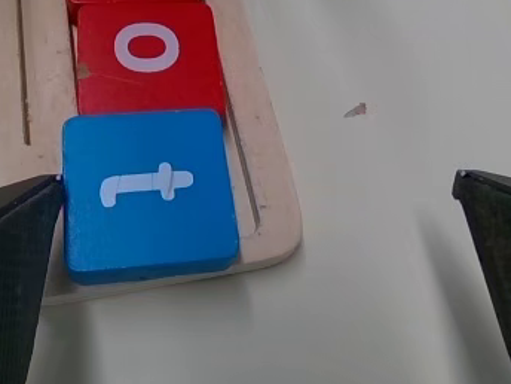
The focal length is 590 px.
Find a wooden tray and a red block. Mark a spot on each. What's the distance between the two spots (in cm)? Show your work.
Wooden tray: pixel (30, 64), depth ~ 13.4 cm
Red block: pixel (146, 57), depth ~ 12.9 cm
Gap across the image ~ 2.7 cm
Depth gap = 13.4 - 12.9 = 0.5 cm
Distance = sqrt(gap across the image**2 + depth gap**2) = sqrt(2.7**2 + 0.5**2) = 2.7 cm
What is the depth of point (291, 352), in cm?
11.6
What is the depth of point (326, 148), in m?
0.138
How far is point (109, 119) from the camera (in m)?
0.116
